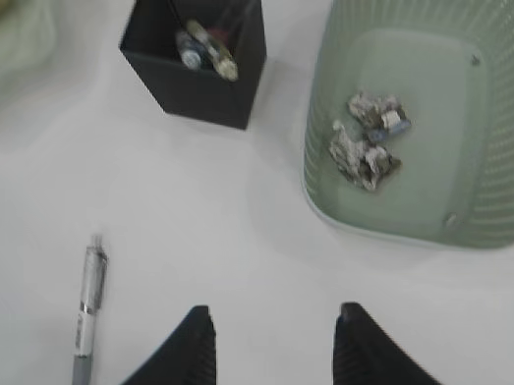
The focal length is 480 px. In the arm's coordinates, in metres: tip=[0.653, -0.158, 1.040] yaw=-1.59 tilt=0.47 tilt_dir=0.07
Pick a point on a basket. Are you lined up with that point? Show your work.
Basket: at (477, 69)
Going straight down, the gripper lands at: (281, 262)
Offset right in the image ~ 0.160 m
Offset up in the image ~ 0.157 m
Image right, in the arm's axes = (cos(yaw), sin(yaw)) = (cos(-1.59), sin(-1.59)) = (-0.019, -1.000)
Image up, in the arm's axes = (-sin(yaw), cos(yaw)) = (1.000, -0.019)
Move = offset right * image right + offset up * image up = 0.160 * (-0.019, -1.000) + 0.157 * (1.000, -0.019) = (0.154, -0.163) m
Target = tip + move = (0.653, -0.158) + (0.154, -0.163) = (0.807, -0.321) m
Distance to move = sqrt(0.154**2 + (-0.163)**2) = 0.224 m
Lined up (within 0.02 m)? 0.224 >= 0.02, so no
